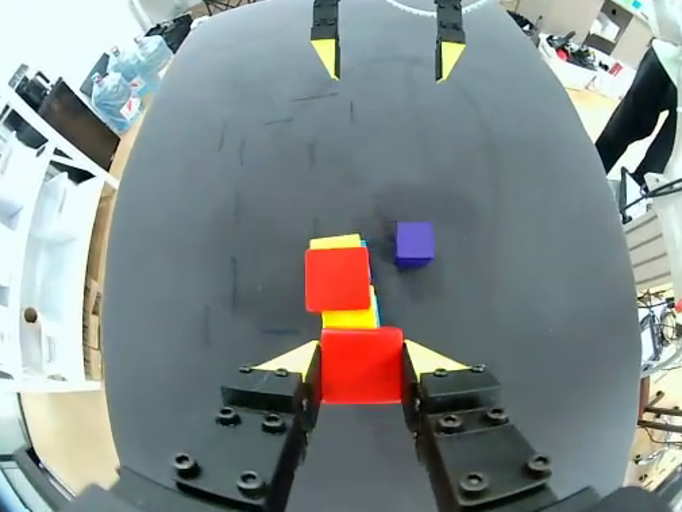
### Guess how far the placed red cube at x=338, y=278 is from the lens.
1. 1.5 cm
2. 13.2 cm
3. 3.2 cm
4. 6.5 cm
2

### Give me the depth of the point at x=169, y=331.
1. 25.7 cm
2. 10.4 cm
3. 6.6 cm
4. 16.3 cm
1

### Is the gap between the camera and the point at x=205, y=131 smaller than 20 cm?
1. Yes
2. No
2

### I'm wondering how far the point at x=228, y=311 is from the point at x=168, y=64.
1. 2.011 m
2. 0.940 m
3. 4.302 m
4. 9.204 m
1

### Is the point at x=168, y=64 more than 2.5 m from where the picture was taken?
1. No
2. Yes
1

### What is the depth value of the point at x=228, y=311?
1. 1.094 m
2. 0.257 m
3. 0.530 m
2

